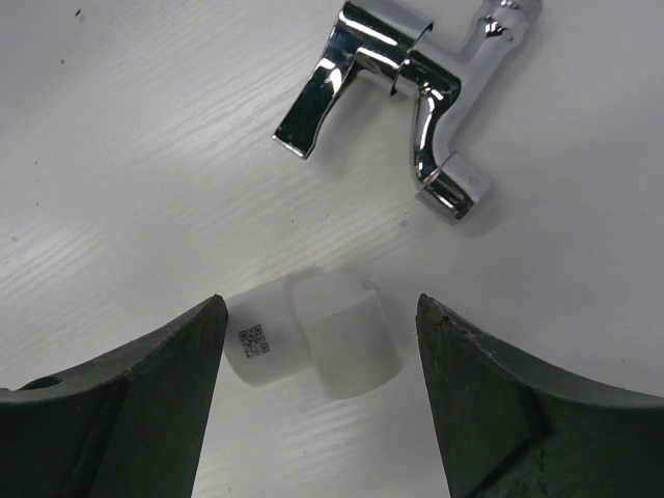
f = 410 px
**Question:** For someone facing the camera, would it be right to tell them the silver faucet is on their right compared to the QR code?
A: no B: yes
**Answer:** A

**Question:** If tape were laid horizontally from the left edge of the picture, which would it reach only using more tape, the silver faucet or the QR code?
A: the silver faucet B: the QR code
**Answer:** A

